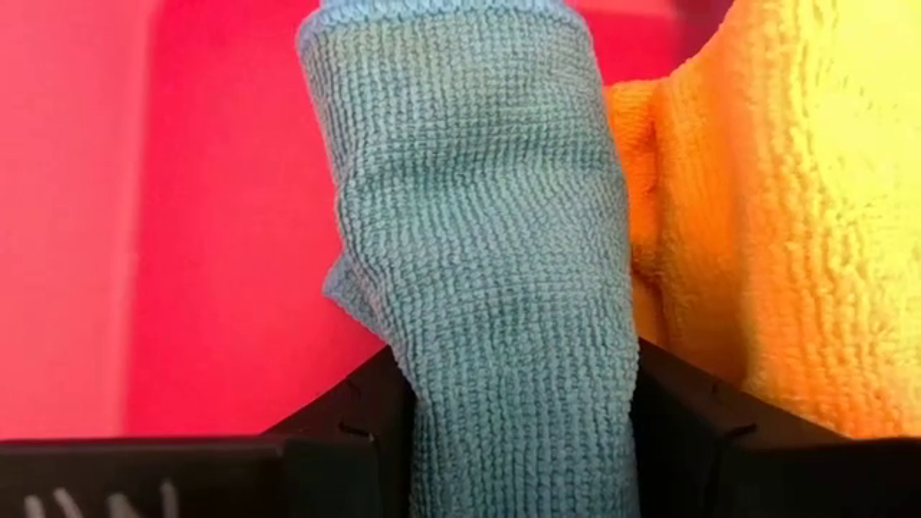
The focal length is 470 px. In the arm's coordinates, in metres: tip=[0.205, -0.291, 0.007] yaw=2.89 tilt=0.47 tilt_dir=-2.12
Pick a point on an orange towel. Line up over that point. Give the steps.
Orange towel: at (777, 216)
Spot straight below the gripper: (507, 344)
Error right in the picture ≈ 0.028 m
Error up in the picture ≈ 0.022 m
Picture right, in the arm's axes = (cos(yaw), sin(yaw)) = (cos(2.89), sin(2.89)) = (-0.969, 0.249)
Picture up, in the arm's axes = (-sin(yaw), cos(yaw)) = (-0.249, -0.969)
Move = error right × picture right + error up × picture up = 0.028 × (-0.969, 0.249) + 0.022 × (-0.249, -0.969) = (-0.033, -0.014) m
New position = tip + move = (0.205, -0.291) + (-0.033, -0.014) = (0.172, -0.305) m
Distance to move = √((-0.033)² + (-0.014)²) = 0.036 m
Already lined up (within 0.02 m)? 0.036 ≥ 0.02, so no
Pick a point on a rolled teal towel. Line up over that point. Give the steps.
Rolled teal towel: at (475, 216)
Spot straight below the gripper: (507, 344)
Error right in the picture ≈ -0.013 m
Error up in the picture ≈ 0.025 m
Picture right, in the arm's axes = (cos(yaw), sin(yaw)) = (cos(2.89), sin(2.89)) = (-0.969, 0.249)
Picture up, in the arm's axes = (-sin(yaw), cos(yaw)) = (-0.249, -0.969)
Move = error right × picture right + error up × picture up = -0.013 × (-0.969, 0.249) + 0.025 × (-0.249, -0.969) = (0.006, -0.027) m
New position = tip + move = (0.205, -0.291) + (0.006, -0.027) = (0.211, -0.318) m
Distance to move = √(0.006² + (-0.027)²) = 0.028 m
Already lined up (within 0.02 m)? 0.028 ≥ 0.02, so no
